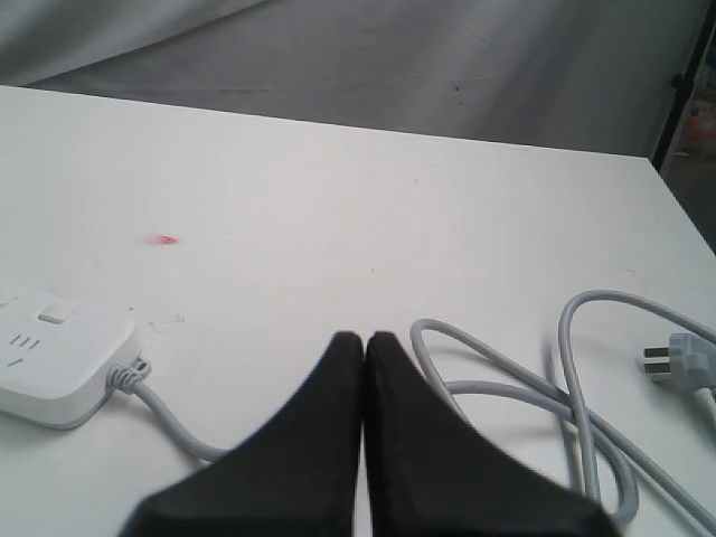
Left or right: where is the plug at column 676, row 360 relative to the jaws? right
how far forward along the gripper's axis is the plug at column 676, row 360 relative to the finger tips
(Unit: mm) approx. 204 millimeters
